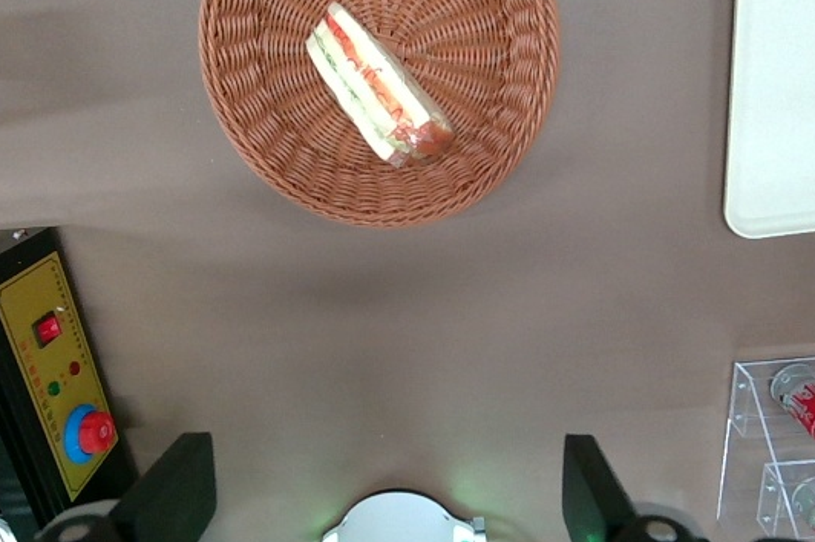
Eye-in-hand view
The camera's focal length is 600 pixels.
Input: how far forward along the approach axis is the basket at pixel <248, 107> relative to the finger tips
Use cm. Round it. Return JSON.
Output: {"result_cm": 38}
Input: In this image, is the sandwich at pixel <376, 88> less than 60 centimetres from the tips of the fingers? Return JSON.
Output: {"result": true}
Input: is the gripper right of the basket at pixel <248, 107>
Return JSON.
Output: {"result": true}
